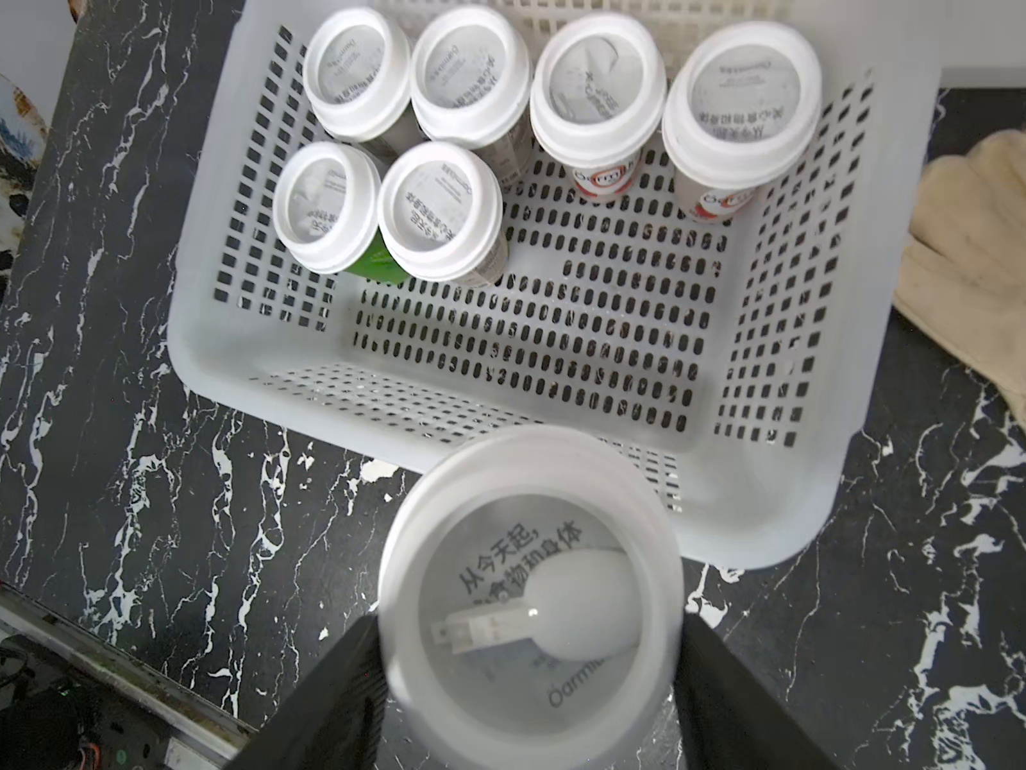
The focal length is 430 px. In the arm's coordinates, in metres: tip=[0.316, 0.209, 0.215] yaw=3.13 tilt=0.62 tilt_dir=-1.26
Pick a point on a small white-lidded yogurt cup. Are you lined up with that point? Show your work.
Small white-lidded yogurt cup: at (530, 587)
Going straight down, the gripper lands at: (532, 635)
Gap right in the image: about 0.003 m
Gap up in the image: about 0.013 m
Image right, in the arm's axes = (cos(yaw), sin(yaw)) = (cos(3.13), sin(3.13)) = (-1.000, 0.012)
Image up, in the arm's axes = (-sin(yaw), cos(yaw)) = (-0.012, -1.000)
Move = gap right * image right + gap up * image up = 0.003 * (-1.000, 0.012) + 0.013 * (-0.012, -1.000) = (-0.003, -0.013) m
New position = tip + move = (0.316, 0.209) + (-0.003, -0.013) = (0.313, 0.196) m
Distance to move = sqrt((-0.003)^2 + (-0.013)^2) = 0.013 m
Lined up (within 0.02 m)? 0.013 < 0.02, so yes
